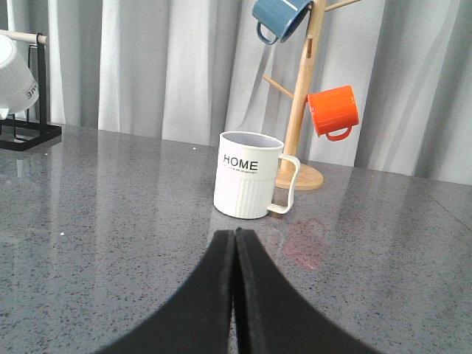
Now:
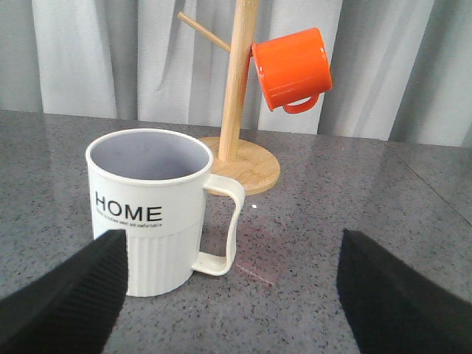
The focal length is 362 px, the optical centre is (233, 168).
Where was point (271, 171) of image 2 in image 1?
[317, 179]
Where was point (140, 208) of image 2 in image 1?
[247, 161]
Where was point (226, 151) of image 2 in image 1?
[286, 163]
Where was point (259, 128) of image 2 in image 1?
[309, 159]
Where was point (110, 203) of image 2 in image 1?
[232, 159]
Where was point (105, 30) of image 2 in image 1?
[211, 87]
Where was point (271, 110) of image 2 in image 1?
[319, 136]
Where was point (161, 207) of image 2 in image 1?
[257, 162]
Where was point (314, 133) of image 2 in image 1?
[351, 165]
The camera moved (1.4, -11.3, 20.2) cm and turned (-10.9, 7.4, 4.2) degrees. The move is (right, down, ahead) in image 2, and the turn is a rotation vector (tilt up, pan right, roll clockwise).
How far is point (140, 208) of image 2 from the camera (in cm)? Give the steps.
Match in image 1: (247, 161)
Lens distortion: small
With the camera's turn undone = (247, 161) rotated by (10.9, -7.4, -4.2) degrees = (197, 92)
Shift in y = 92 - 208 = -116 px
Pixels from centre = 92 - 168 = -76 px
Depth = (focal length * move down - pixels from centre * move ahead) / shift = (362 * (-11.3) - (-76) * 20.2) / (-116) = (-4090.6 - (-1535.2)) / (-116) = -2555.4 / (-116) = 22.0 cm
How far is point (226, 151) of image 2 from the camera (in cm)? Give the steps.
Match in image 1: (286, 163)
Lens distortion: small
With the camera's turn undone = (286, 163) rotated by (10.9, -7.4, -4.2) degrees = (236, 91)
Shift in y = 91 - 151 = -60 px
Pixels from centre = 91 - 168 = -77 px
Depth = (focal length * move down - pixels from centre * move ahead) / shift = (362 * (-11.3) - (-77) * 20.2) / (-60) = (-4090.6 - (-1555.4)) / (-60) = -2535.2 / (-60) = 42.3 cm
